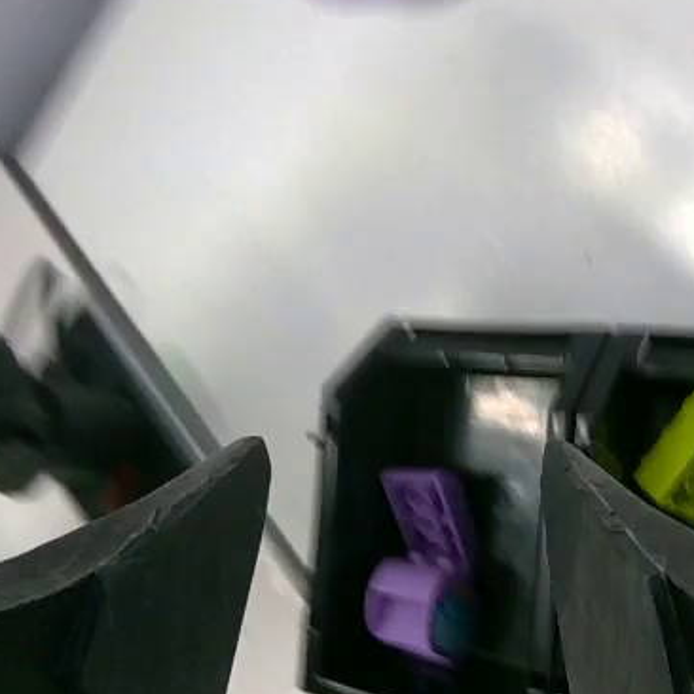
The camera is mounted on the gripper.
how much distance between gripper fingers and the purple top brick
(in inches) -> 9.1
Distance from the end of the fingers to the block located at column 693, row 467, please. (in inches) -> 8.0
